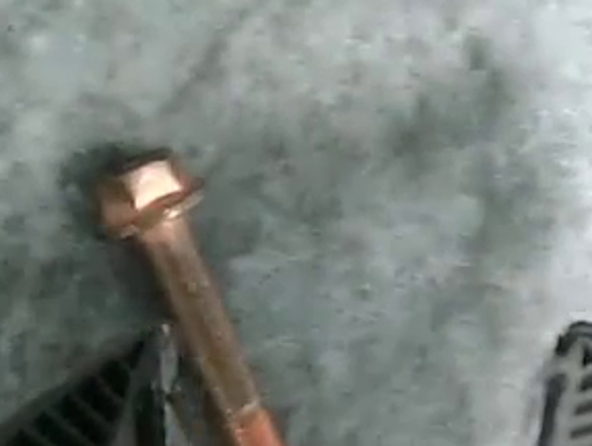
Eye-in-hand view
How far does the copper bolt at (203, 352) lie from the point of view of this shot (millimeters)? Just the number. 153
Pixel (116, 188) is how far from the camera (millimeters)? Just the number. 146
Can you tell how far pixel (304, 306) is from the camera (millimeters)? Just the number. 168
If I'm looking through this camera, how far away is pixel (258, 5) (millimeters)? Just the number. 163
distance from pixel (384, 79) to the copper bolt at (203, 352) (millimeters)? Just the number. 61
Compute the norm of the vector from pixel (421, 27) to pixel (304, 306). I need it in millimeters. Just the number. 57
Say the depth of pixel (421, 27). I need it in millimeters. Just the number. 177
